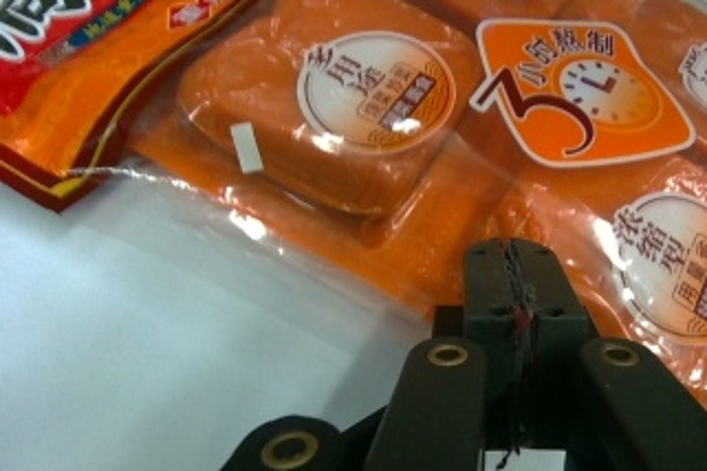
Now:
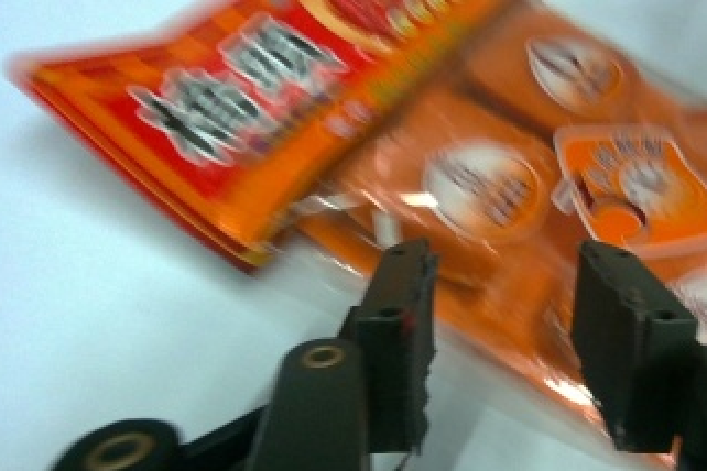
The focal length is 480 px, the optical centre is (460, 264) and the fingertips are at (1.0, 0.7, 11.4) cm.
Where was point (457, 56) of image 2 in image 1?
out of view
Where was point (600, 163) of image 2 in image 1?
[534, 60]
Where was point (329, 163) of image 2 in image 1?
[170, 60]
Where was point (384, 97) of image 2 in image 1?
out of view
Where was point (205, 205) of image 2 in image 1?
[1, 124]
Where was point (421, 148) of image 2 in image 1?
[296, 37]
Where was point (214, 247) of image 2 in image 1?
[10, 179]
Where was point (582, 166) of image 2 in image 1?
[511, 61]
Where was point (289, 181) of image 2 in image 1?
[116, 87]
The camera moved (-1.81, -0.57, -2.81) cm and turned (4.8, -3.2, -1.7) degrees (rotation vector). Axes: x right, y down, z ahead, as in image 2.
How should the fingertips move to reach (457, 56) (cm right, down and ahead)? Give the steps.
Same point in image 1: out of view, so can't triangulate
Estimated depth ≈ 17.3 cm
Right of the camera = (x − centre x) × depth ÷ focal length = (457 − 460) × 17.3 ÷ 480 = -0.1 cm
Down from the camera = (y − centre y) × depth ÷ focal length = (56 − 264) × 17.3 ÷ 480 = -7.5 cm
Offset = (right, down, depth) − fingertips = (-0.1, -7.5, 17.3) − (1.0, 0.7, 11.4) = (-1.1, -8.2, 5.9) cm
If I closed now, would that point be between the fingertips? no
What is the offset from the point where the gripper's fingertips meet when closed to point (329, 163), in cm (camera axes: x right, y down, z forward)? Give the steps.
Same point in image 1: (170, 60)
Lens distortion: small
Without the rotation = (170, 60) rotated by (-4.8, 3.2, 1.7) degrees = (219, 104)
Disparity in x = 219 − 329 = -110 px
Pixels from centre = 219 − 460 = -241 px
Depth = (focal length × move right − pixels from centre × move ahead) ÷ disparity = (480 × (-1.81) − (-241) × (-2.81)) ÷ (-110) = (-868.8 − 677.21) ÷ (-110) = -1546.01 ÷ (-110) = 14.1 cm
Right of the camera = (x − centre x) × depth ÷ focal length = (329 − 460) × 14.1 ÷ 480 = -3.8 cm
Down from the camera = (y − centre y) × depth ÷ focal length = (163 − 264) × 14.1 ÷ 480 = -3.0 cm
Offset = (right, down, depth) − fingertips = (-3.8, -3.0, 14.1) − (1.0, 0.7, 11.4) = (-4.8, -3.7, 2.7) cm
If I closed now, would that point be between the fingertips? no
